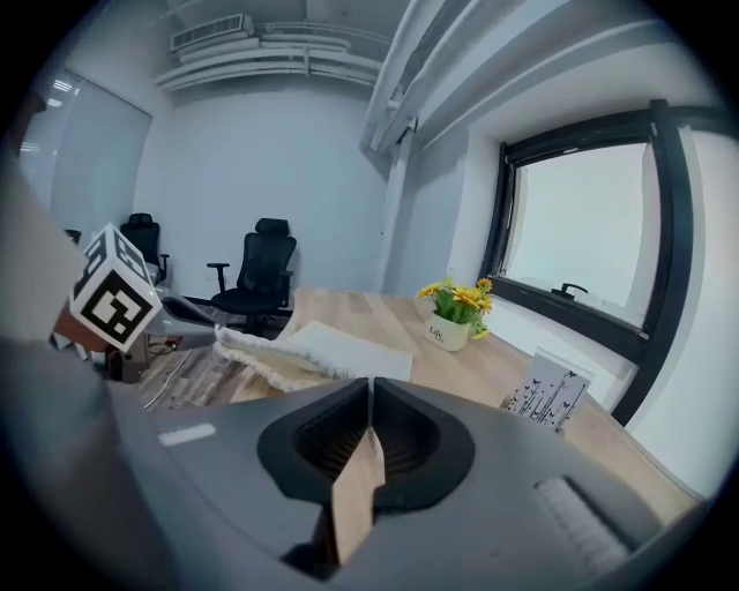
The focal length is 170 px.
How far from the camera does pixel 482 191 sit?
0.80m

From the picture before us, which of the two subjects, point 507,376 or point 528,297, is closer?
point 507,376

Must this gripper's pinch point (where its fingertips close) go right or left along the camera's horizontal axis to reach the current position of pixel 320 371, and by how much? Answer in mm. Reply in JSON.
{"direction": "left", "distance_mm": 73}

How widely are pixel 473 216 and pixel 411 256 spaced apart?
616 millimetres

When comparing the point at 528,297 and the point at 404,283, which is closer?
the point at 528,297

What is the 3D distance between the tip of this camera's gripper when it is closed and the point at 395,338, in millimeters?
349

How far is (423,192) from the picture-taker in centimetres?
126.4

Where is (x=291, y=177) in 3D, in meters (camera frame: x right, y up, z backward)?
(-0.810, 1.170, -1.478)

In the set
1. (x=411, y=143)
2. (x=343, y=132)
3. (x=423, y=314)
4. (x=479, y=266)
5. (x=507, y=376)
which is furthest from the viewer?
(x=343, y=132)

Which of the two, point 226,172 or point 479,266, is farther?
point 226,172

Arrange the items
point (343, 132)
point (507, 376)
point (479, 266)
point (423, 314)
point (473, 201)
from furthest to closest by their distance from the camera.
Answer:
1. point (343, 132)
2. point (479, 266)
3. point (473, 201)
4. point (423, 314)
5. point (507, 376)

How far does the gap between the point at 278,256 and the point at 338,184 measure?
949 millimetres

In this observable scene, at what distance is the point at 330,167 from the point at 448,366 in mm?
1955

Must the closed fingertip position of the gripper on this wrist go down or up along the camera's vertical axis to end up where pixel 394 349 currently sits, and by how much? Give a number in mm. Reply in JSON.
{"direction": "down", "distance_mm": 77}

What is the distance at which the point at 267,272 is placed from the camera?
146.6cm

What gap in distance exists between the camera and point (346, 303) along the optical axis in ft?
2.14

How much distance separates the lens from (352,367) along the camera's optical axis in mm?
288

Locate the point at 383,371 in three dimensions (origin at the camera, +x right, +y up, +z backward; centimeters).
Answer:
(2.2, -14.2, -29.9)

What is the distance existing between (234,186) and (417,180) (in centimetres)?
182.9

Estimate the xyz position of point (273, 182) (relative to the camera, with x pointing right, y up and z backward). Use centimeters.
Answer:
(-99.9, 111.4, -145.2)

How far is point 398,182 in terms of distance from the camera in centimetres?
126.4

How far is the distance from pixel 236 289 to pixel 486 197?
1984mm

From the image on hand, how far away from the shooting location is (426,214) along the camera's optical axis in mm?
1195

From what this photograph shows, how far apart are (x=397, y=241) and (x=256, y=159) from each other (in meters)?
1.69

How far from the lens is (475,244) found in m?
0.88

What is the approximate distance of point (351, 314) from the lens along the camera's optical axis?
0.55m

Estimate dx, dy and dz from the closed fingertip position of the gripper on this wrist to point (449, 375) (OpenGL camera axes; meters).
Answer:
(0.167, -0.117, -0.214)
